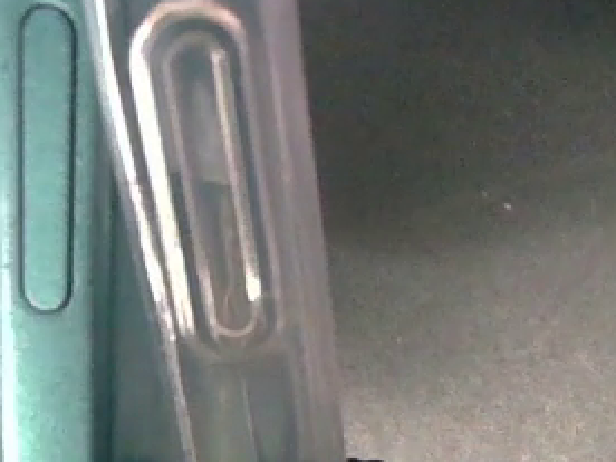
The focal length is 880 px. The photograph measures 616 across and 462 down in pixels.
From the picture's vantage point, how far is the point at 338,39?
0.174 meters

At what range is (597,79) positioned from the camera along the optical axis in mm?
154

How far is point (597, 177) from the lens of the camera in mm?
159

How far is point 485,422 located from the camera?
18.2 centimetres

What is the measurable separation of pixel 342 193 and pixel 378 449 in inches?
2.31

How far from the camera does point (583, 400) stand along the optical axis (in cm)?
17.1

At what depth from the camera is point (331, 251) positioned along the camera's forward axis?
0.618 feet

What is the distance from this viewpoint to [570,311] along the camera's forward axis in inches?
6.60

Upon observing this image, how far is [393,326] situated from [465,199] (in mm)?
33

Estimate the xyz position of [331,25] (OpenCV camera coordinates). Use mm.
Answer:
(5, -41, 174)

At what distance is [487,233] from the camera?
171mm

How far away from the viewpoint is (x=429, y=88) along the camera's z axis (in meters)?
0.168

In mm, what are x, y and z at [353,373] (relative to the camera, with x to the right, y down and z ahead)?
(10, 31, 193)

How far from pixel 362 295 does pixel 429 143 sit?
0.037 metres

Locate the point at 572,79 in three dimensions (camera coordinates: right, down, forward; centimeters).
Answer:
(4.7, -2.7, 15.6)

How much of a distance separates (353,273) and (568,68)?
61mm
